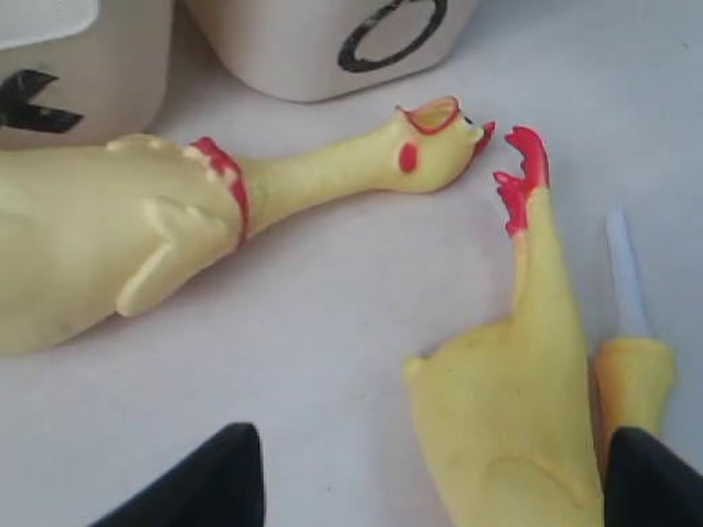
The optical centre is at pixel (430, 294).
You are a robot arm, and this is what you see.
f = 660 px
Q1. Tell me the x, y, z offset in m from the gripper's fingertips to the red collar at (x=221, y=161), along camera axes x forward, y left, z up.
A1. (0.157, 0.089, 0.086)

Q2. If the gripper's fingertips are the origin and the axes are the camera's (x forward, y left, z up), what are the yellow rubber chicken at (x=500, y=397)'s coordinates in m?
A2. (0.141, -0.026, -0.009)

